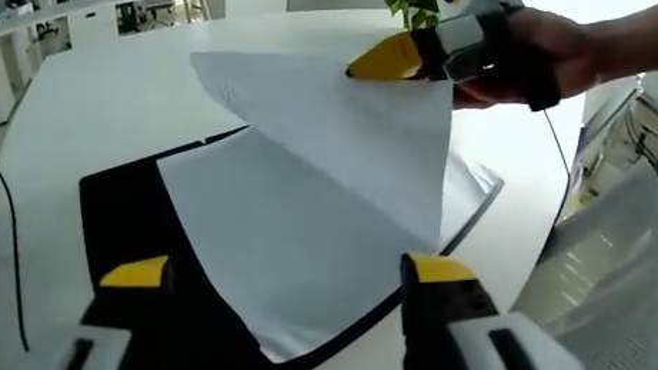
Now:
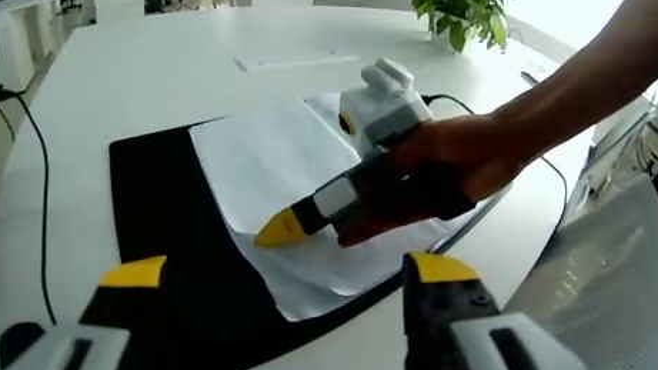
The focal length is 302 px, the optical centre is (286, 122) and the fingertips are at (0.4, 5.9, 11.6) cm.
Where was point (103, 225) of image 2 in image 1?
[78, 265]
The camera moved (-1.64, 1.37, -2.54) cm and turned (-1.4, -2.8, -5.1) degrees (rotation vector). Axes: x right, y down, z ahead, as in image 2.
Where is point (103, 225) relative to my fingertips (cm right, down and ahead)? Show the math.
Match in image 1: (78, 265)
Lens distortion: too large to triangulate
Estimated depth ~ 25.4 cm
Right of the camera ~ -18.7 cm
Down from the camera ~ 10.5 cm
From the fingertips = (right, down, depth) - fingertips = (-18.7, 10.5, 25.4) - (0.4, 5.9, 11.6) = (-19.1, 4.6, 13.8) cm
Between the fingers? no
